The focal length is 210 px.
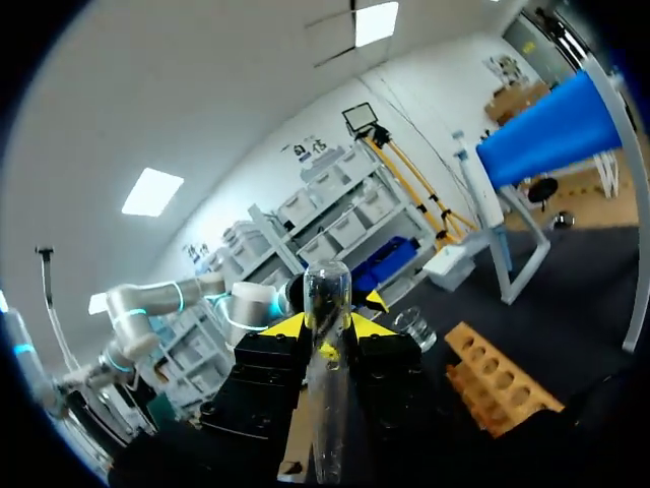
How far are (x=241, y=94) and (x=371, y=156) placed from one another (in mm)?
1359

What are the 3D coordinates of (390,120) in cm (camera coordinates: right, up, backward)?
(75.0, 142.6, -227.6)

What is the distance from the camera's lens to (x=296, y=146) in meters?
2.404

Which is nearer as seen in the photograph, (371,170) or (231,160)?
(371,170)

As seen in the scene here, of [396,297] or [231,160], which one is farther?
[231,160]

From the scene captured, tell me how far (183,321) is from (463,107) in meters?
4.710

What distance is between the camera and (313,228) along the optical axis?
2296 mm

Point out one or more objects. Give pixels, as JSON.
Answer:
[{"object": "glass beaker", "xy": [411, 327]}, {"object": "tube", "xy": [327, 386]}, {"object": "rack", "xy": [498, 381]}]

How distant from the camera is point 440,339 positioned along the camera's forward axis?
0.358 meters

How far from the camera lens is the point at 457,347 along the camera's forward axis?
210mm

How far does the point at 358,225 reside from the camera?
1746mm

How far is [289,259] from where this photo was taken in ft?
6.135

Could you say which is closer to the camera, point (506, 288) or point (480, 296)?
point (506, 288)

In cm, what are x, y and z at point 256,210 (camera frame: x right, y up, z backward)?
(-67.2, 24.0, -189.3)

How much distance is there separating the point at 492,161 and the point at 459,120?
9.522ft

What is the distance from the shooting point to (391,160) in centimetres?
223.7

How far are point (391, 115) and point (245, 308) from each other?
8.727 ft

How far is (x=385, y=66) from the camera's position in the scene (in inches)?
89.89
